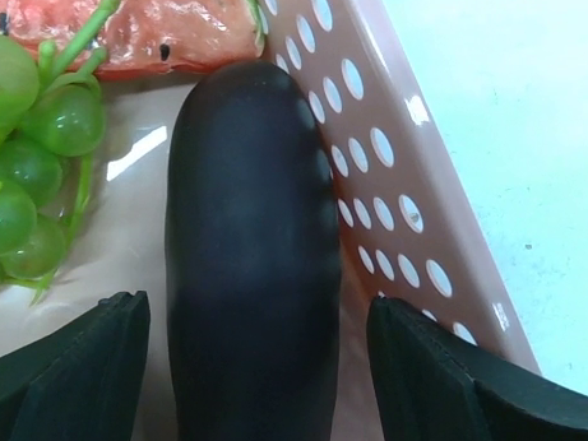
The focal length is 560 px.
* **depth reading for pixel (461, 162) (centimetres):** 19.1
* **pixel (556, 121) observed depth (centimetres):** 19.6
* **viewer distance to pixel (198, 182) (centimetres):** 12.9
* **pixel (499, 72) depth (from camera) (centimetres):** 19.2
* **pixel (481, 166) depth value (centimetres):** 19.2
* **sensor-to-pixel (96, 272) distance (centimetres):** 17.4
